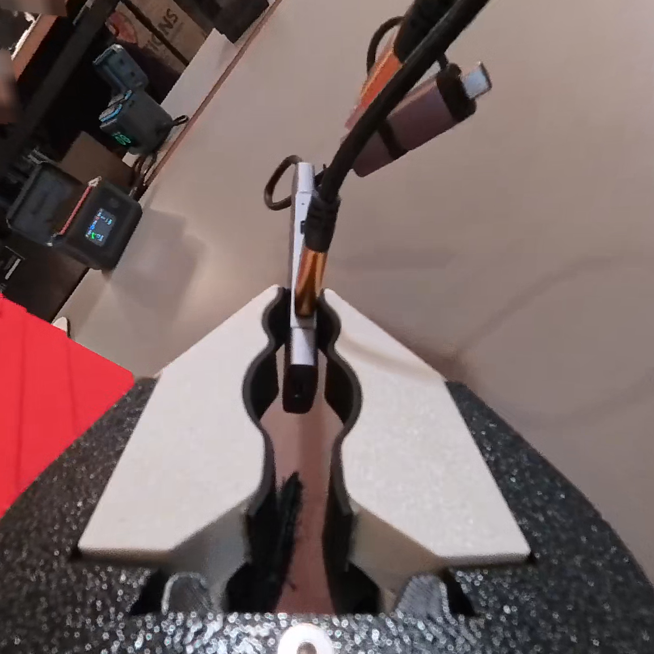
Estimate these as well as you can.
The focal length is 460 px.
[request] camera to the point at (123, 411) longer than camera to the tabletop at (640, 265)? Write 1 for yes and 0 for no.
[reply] 0
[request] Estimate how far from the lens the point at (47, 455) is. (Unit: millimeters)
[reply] 171 mm.
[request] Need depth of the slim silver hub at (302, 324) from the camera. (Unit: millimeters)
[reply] 120 mm or so.
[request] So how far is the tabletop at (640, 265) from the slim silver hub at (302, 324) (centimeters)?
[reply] Estimated: 10.0 cm.
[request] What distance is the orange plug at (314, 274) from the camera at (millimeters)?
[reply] Around 115 mm.
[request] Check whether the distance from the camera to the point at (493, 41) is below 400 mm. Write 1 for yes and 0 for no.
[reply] 1
